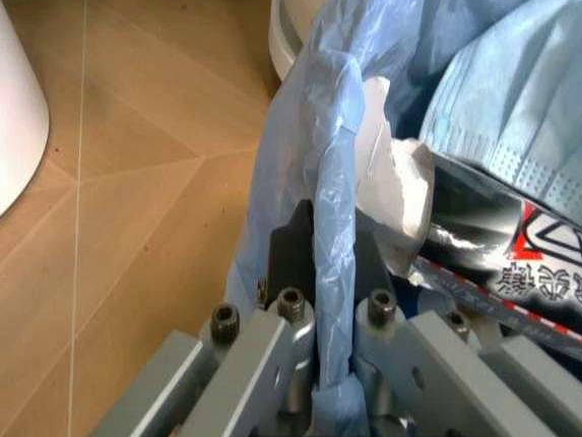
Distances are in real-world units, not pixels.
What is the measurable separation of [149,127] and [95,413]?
1.167ft

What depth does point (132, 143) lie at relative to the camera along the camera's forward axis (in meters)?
0.567

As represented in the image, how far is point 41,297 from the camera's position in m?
0.441

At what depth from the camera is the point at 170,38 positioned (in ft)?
2.280

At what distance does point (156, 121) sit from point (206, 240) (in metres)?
0.213

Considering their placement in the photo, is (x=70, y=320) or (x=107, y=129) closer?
(x=70, y=320)

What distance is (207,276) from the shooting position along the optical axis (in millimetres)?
483

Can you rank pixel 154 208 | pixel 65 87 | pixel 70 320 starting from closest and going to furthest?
pixel 70 320 < pixel 154 208 < pixel 65 87

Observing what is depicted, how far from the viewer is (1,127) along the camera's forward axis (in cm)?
44.1

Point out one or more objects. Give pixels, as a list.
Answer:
- white tissue [405, 181]
- silvery wrapper [516, 263]
- pale teal mask [536, 106]

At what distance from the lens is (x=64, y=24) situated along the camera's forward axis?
67.3 centimetres

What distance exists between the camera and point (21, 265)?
456 mm

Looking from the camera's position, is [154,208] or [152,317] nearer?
[152,317]

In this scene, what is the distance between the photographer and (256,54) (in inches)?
27.73

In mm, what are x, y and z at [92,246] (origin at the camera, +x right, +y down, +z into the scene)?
(-290, 31, 480)

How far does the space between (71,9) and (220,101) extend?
1.226ft

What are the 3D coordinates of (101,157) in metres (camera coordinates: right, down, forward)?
(-0.318, -0.077, 0.548)

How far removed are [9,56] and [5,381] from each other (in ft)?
1.063
